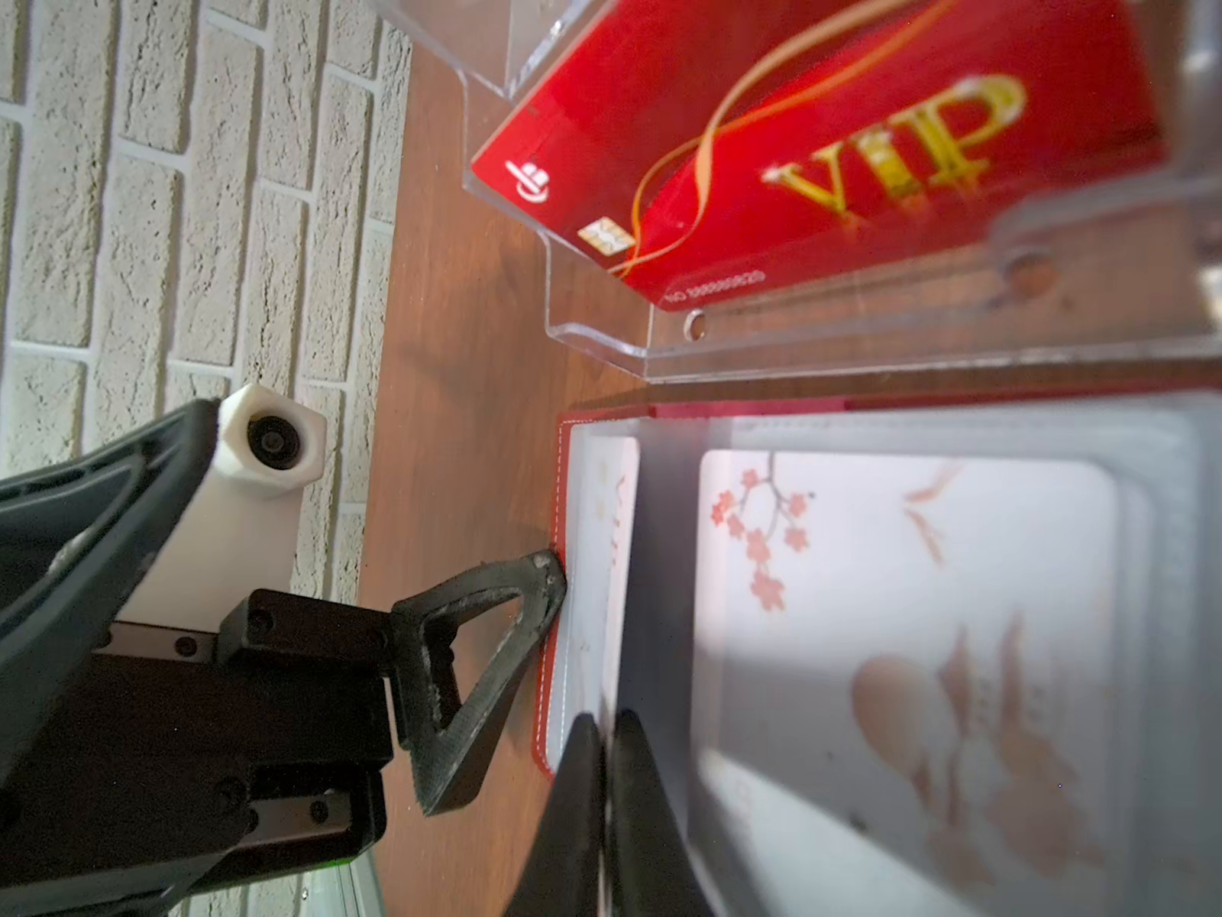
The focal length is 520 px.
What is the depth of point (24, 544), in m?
0.105
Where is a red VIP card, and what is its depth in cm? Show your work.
Location: (744, 147)
Endpoints: (477, 154), (1164, 154)
Span in pixels = 1164 - 477 = 687 px
Physical span: about 9.1 cm
Distance from the camera = focal length * physical span / span in pixels = 520 * 9.1 / 687 = 6.9 cm
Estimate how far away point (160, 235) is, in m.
0.426
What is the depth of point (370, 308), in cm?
51.9
